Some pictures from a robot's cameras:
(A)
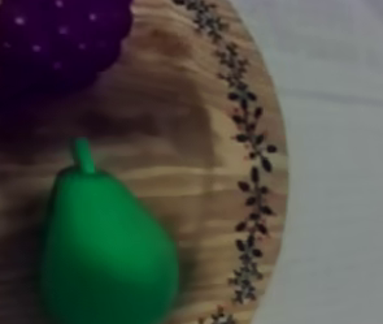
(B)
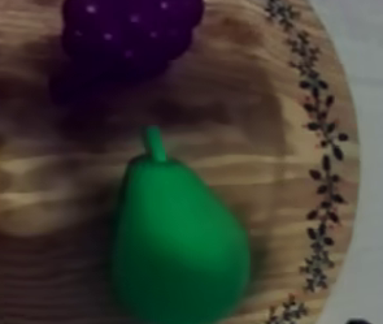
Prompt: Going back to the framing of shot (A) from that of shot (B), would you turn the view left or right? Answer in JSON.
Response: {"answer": "right"}

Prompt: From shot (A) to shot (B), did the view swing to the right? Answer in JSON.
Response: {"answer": "no"}

